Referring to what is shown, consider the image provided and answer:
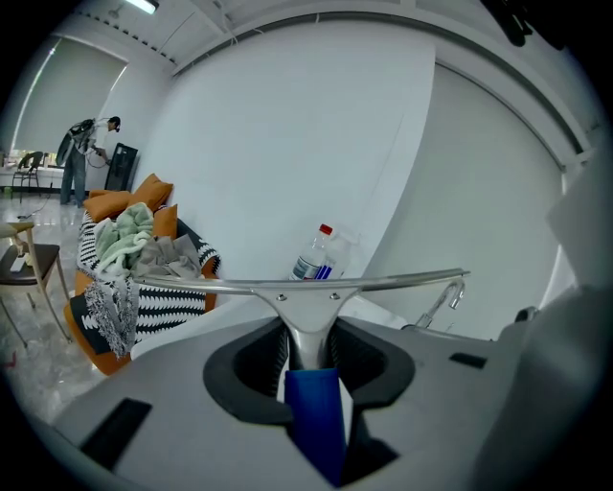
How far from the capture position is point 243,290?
0.379 feet

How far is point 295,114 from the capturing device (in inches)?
21.51

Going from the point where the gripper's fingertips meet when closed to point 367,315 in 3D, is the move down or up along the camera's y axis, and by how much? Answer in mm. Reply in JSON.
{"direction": "down", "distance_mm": 188}

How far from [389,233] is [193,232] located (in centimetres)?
107.2

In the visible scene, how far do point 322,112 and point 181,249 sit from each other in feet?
3.055

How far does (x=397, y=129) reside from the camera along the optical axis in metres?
0.419

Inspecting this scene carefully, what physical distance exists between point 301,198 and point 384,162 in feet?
1.129

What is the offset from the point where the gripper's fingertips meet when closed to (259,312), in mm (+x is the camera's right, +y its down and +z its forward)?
(-110, 92, 179)

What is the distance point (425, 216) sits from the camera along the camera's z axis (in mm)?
559

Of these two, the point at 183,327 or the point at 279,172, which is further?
the point at 279,172

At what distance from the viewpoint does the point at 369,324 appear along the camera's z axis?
0.079 meters

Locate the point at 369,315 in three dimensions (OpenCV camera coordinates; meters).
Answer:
(0.218, 0.245, 0.448)

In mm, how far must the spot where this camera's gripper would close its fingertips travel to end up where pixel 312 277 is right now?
259

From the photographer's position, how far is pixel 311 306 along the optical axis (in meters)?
0.099

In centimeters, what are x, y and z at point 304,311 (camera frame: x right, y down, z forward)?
(-0.2, 4.6, 9.5)

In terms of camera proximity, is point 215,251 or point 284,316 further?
point 215,251

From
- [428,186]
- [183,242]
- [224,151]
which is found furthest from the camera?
[224,151]

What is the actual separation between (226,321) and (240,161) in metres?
0.733

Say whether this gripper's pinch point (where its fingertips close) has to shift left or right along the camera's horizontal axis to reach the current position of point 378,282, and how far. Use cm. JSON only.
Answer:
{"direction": "right", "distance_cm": 5.7}

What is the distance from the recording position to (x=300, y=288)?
11.4 cm

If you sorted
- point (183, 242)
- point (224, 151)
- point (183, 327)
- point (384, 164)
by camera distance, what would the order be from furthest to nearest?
1. point (224, 151)
2. point (183, 242)
3. point (384, 164)
4. point (183, 327)

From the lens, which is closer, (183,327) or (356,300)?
(183,327)

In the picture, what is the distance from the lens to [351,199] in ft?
1.621

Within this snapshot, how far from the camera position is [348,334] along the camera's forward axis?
7.4cm

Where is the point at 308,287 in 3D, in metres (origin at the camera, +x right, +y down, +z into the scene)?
(0.002, 0.034, 0.115)

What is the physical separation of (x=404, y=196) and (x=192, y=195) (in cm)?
123.3

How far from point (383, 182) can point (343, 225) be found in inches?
8.40
